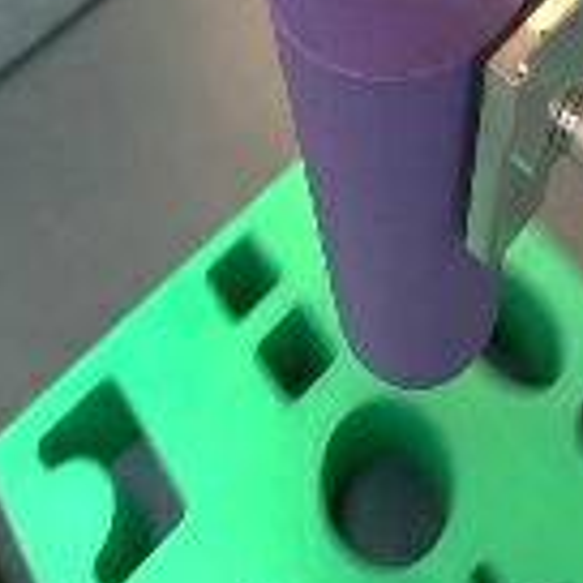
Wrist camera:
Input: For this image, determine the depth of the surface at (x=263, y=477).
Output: Roughly 26.6cm.
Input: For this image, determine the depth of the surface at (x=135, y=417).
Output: Roughly 32.2cm.
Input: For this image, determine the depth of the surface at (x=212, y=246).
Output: Roughly 31.2cm.
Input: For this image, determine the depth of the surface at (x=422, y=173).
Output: Roughly 12.0cm.
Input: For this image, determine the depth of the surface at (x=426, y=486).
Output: Roughly 30.3cm.
